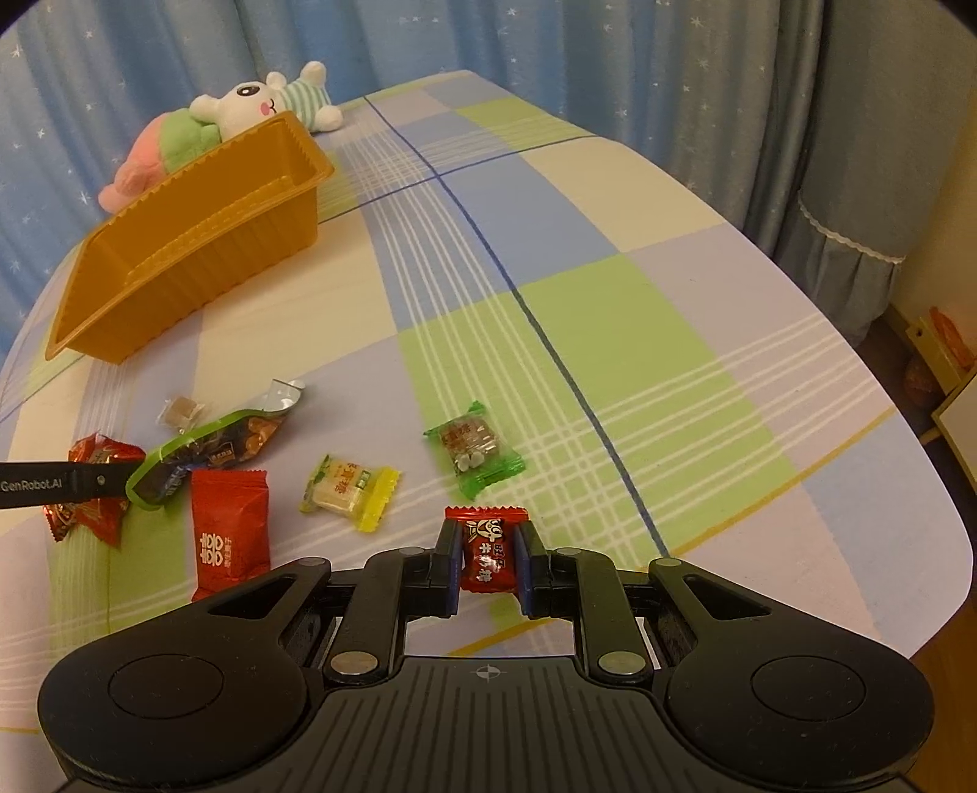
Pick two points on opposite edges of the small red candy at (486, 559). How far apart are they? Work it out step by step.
Actual size ~ 2.7 cm
Edges: (486, 507), (486, 593)
Size in the image = 593 - 507 = 86 px
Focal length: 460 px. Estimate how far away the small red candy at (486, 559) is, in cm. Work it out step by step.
Distance = focal length * actual size / size in the image = 460 * 2.7 / 86 = 14.4 cm
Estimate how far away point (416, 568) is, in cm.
9.3
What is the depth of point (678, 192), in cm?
30.5
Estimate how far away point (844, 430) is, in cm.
18.2
